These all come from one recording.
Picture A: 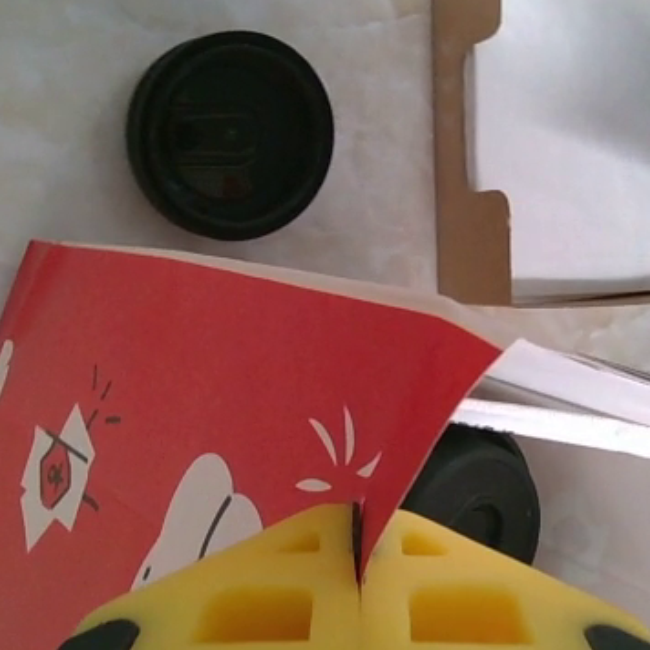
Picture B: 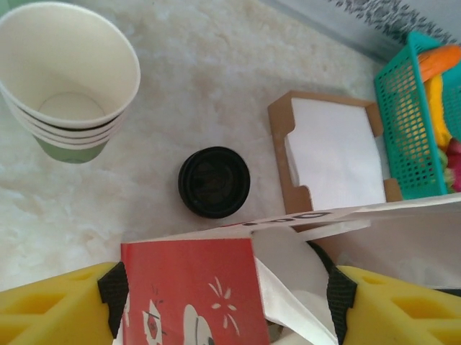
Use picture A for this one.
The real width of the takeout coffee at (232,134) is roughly 3.6 inches.
